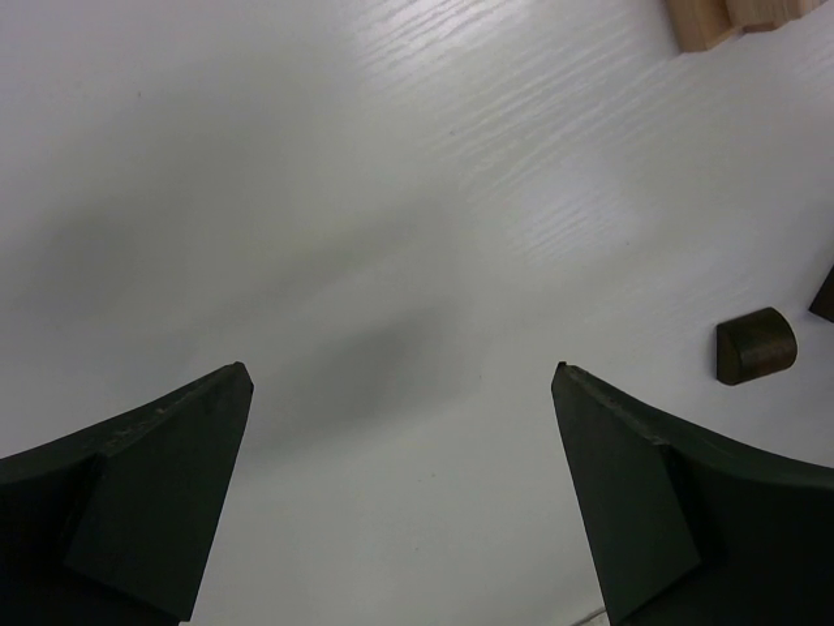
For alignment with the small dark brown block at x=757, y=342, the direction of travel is right.
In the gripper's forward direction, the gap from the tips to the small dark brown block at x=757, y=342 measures 62 mm.
